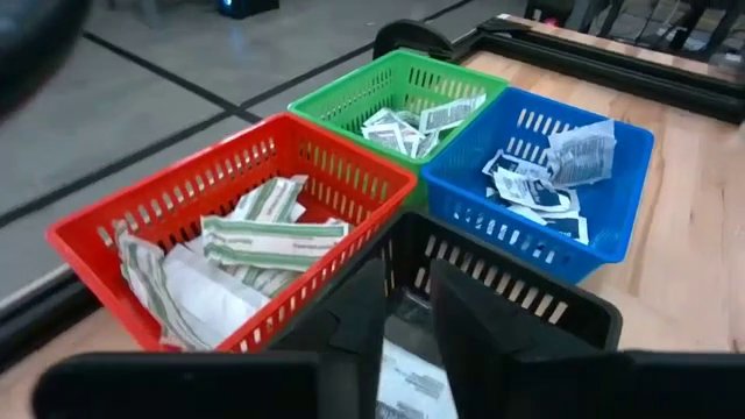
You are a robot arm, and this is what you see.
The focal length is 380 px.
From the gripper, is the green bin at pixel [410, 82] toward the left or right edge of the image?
right

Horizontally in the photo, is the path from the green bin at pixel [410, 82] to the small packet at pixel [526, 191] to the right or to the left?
right

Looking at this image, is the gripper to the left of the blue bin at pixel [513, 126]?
yes

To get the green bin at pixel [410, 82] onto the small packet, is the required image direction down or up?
down

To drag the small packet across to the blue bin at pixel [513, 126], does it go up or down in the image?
up

